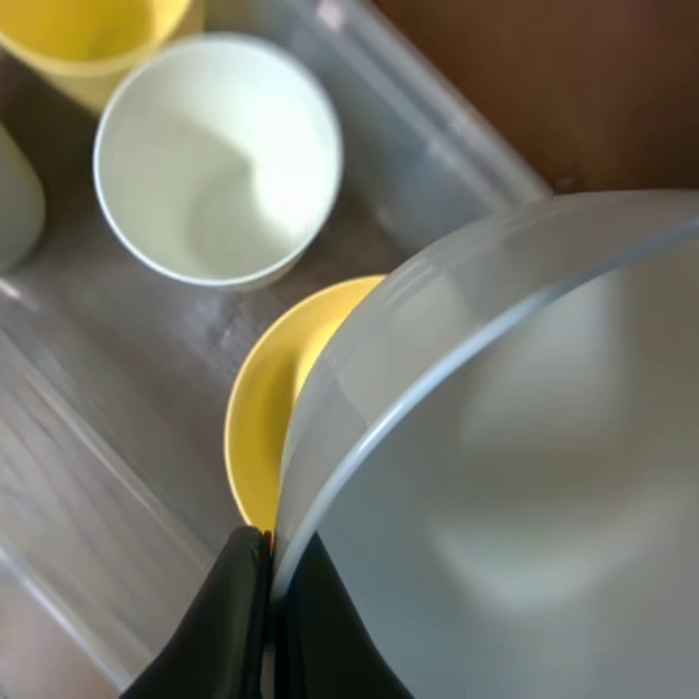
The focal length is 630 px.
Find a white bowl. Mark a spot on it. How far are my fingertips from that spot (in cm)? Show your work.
Where the fingertips would meet: pixel (266, 578), depth ~ 9.5 cm
White bowl: pixel (220, 142), depth ~ 25.1 cm
Ahead = object depth - fingertip depth = 25.1 - 9.5 = 15.6 cm
Right of the fingertips ~ -1.9 cm
Down from the fingertips ~ -11.6 cm
Total distance = sqrt(ahead**2 + right**2 + down**2) = sqrt(15.6**2 + (-1.9)**2 + (-11.6)**2) = 19.5 cm
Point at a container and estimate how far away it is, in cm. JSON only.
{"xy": [43, 375], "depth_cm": 28.4}
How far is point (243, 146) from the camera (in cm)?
25.8
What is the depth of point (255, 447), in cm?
23.5
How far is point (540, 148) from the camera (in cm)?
27.9
